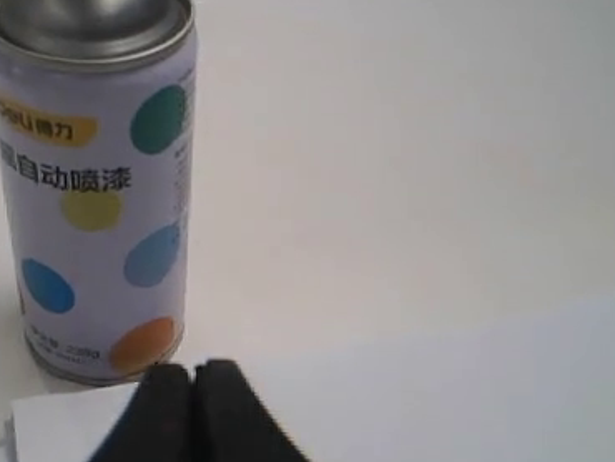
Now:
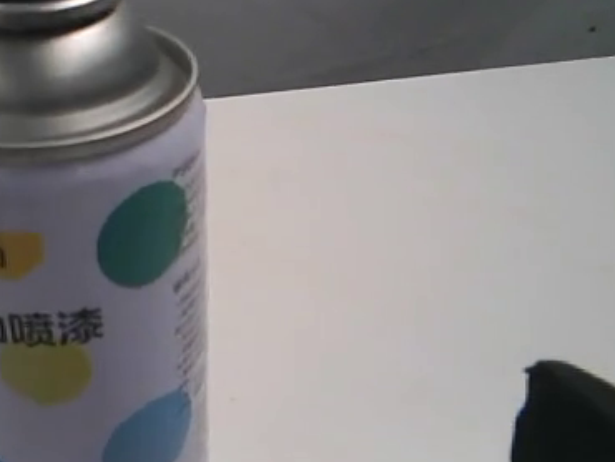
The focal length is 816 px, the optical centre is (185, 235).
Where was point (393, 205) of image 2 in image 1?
[327, 95]
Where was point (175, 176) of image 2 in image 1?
[180, 82]
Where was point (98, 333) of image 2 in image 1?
[127, 184]
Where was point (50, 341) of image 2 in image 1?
[96, 189]
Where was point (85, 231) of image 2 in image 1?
[123, 117]
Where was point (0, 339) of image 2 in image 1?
[63, 187]
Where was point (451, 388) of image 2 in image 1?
[361, 236]
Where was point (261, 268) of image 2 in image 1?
[221, 146]
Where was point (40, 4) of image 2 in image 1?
out of view
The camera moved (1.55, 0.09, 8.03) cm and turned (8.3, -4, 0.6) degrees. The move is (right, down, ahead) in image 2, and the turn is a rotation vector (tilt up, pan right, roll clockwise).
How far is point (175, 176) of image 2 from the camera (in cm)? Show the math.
Match in image 1: (180, 82)
Lens distortion: small
Corrected for the turn = (180, 82) rotated by (-8.3, 4, -0.6) degrees = (236, 202)
Parallax in x = 236 - 175 = 61 px
Pixels from centre = 236 - 185 = 51 px
Depth = (focal length * move right - pixels from centre * move ahead) / parallax = (816 * 1.55 - 51 * 8.03) / 61 = (1264.8 - 409.53) / 61 = 855.27 / 61 = 14.0 cm
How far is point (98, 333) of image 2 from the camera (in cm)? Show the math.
Match in image 1: (127, 184)
Lens distortion: small
Corrected for the turn = (127, 184) rotated by (-8.3, 4, -0.6) degrees = (184, 303)
Parallax in x = 184 - 98 = 86 px
Pixels from centre = 184 - 185 = -1 px
Depth = (focal length * move right - pixels from centre * move ahead) / parallax = (816 * 1.55 - (-1) * 8.03) / 86 = (1264.8 - (-8.03)) / 86 = 1272.83 / 86 = 14.8 cm
